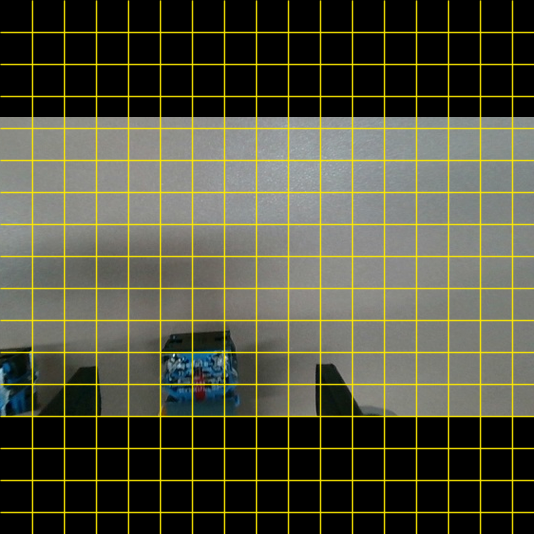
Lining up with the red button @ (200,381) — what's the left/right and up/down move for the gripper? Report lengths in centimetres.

Left by 0.4 centimeters, down by 0.8 centimeters

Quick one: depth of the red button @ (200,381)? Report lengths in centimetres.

17.1 centimeters

